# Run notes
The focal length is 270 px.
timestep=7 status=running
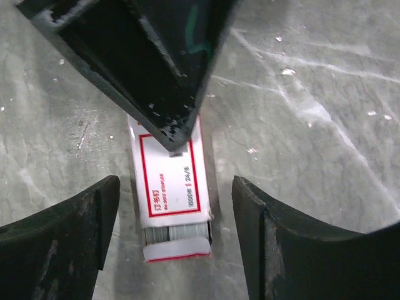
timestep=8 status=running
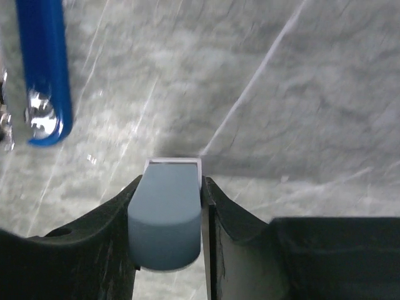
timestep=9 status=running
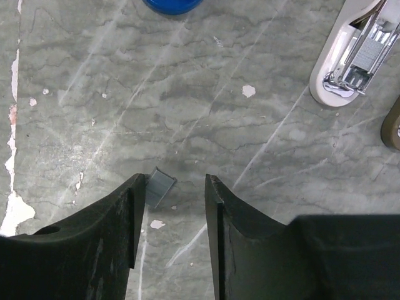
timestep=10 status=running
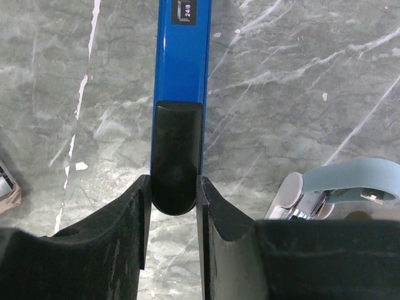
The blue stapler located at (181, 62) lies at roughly 13.7 cm from the camera.
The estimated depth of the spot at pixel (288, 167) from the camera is 20.1 cm.
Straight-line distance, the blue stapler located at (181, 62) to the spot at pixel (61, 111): 9.9 cm.
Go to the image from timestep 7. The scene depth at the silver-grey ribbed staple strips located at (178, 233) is 14.1 cm.
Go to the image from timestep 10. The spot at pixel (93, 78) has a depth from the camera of 17.8 cm.
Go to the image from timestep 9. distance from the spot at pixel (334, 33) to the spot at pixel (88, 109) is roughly 13.2 cm
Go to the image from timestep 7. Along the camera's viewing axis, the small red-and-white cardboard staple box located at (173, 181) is 13.8 cm out.
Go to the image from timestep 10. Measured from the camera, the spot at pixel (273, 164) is 20.0 cm away.
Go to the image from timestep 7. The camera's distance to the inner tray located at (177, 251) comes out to 14.1 cm.
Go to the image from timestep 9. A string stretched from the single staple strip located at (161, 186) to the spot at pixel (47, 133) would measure 6.8 cm.
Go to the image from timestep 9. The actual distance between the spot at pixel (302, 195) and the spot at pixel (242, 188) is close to 4.0 cm.
